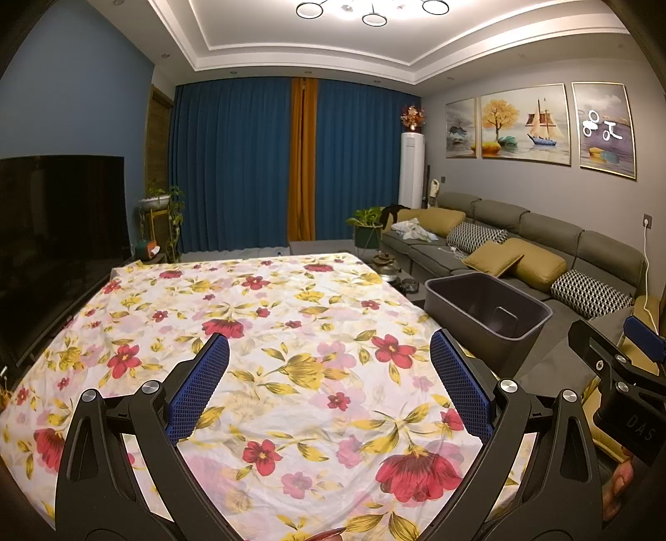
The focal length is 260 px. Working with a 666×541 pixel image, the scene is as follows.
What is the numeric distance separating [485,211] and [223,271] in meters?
2.54

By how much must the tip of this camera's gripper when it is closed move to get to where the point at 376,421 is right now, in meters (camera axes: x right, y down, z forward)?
(0.052, 0.142, 0.114)

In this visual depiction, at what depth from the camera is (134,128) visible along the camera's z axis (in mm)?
1614

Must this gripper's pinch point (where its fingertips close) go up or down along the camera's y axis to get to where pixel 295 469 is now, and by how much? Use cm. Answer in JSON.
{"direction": "down", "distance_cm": 16.1}

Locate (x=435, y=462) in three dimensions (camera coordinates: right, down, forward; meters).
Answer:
(0.108, 0.202, 0.184)

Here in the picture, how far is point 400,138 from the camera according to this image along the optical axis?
11.085ft

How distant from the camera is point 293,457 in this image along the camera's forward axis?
19.6 cm

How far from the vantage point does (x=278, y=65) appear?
233.5cm

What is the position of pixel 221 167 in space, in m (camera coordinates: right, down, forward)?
(-1.417, -1.284, 2.939)

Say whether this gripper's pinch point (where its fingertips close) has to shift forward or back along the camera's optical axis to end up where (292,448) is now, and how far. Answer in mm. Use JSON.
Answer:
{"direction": "forward", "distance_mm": 76}

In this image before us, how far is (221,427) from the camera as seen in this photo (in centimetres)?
22.0

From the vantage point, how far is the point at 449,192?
2.93 meters

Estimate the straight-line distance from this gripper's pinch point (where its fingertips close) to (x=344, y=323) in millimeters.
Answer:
318

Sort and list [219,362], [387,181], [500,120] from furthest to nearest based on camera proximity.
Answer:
[387,181] > [500,120] > [219,362]

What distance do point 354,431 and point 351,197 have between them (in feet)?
11.40

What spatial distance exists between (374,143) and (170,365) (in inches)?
144.79

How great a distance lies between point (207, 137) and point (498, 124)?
139.16 inches

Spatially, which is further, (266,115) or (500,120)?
(266,115)

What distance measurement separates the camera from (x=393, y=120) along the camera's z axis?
3.26 metres

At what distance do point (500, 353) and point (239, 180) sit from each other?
335.5 centimetres

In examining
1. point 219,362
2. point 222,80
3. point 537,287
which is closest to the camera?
point 219,362

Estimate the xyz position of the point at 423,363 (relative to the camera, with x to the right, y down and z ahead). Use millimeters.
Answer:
(139, 146, 339)

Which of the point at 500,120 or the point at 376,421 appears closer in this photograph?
the point at 376,421

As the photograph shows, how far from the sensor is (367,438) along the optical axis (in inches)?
8.71

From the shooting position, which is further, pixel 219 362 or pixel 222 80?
pixel 222 80

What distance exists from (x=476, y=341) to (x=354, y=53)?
3.37m

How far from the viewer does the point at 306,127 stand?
3051mm
